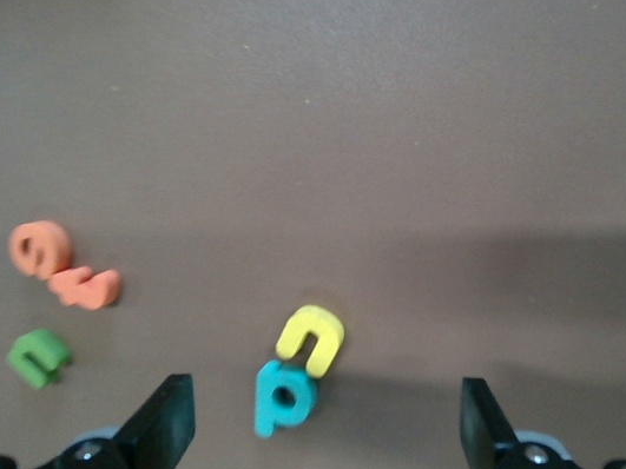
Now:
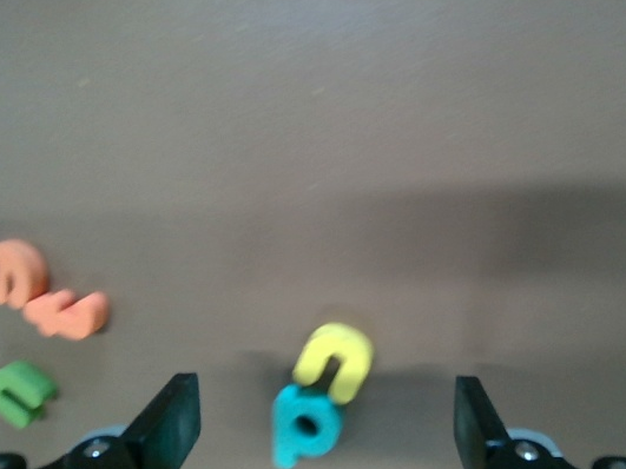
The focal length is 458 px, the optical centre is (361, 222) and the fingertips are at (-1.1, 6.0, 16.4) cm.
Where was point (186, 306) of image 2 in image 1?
[188, 287]
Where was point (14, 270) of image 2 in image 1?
[44, 247]
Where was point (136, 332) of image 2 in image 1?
[142, 307]
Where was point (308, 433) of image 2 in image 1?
[286, 404]
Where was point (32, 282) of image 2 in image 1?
[58, 257]
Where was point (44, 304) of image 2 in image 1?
[66, 277]
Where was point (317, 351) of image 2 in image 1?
[296, 328]
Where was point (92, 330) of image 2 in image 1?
[105, 303]
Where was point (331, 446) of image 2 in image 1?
[306, 416]
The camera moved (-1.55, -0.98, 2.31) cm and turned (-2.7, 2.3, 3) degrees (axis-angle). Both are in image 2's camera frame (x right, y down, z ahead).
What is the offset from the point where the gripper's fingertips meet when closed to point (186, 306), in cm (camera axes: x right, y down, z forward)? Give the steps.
In image 1: (188, 287)
Lens distortion: small
With the camera's turn undone = (188, 287) rotated by (2.7, -2.3, -3) degrees = (171, 275)
Disparity in y = 275 − 306 = -31 px
Pixels from centre = 275 − 222 = 53 px
Depth = (focal length × move down − pixels from centre × move ahead) ÷ disparity = (458 × (-0.98) − 53 × 2.31) ÷ (-31) = (-448.84 − 122.43) ÷ (-31) = -571.27 ÷ (-31) = 18.4 cm
Right of the camera = (x − centre x) × depth ÷ focal length = (186 − 361) × 18.4 ÷ 458 = -7.0 cm
Down from the camera = (y − centre y) × depth ÷ focal length = (306 − 222) × 18.4 ÷ 458 = 3.4 cm
Offset = (right, down, depth) − fingertips = (-7.0, 3.4, 18.4) − (-1.1, 6.0, 16.4) = (-5.9, -2.6, 2.0) cm
Is that point where the fingertips would close? no
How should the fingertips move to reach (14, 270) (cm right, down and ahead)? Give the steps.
In image 1: (44, 247)
Lens distortion: small
With the camera's turn undone = (44, 247) rotated by (2.7, -2.3, -3) degrees = (18, 243)
Disparity in y = 243 − 270 = -27 px
Pixels from centre = 243 − 222 = 21 px
Depth = (focal length × move down − pixels from centre × move ahead) ÷ disparity = (458 × (-0.98) − 21 × 2.31) ÷ (-27) = (-448.84 − 48.51) ÷ (-27) = -497.35 ÷ (-27) = 18.4 cm
Right of the camera ≈ -14.1 cm
Down from the camera ≈ 2.0 cm
Offset = (right, down, depth) − fingertips = (-14.1, 2.0, 18.4) − (-1.1, 6.0, 16.4) = (-13.0, -4.0, 2.0) cm
Is that point where the fingertips would close? no
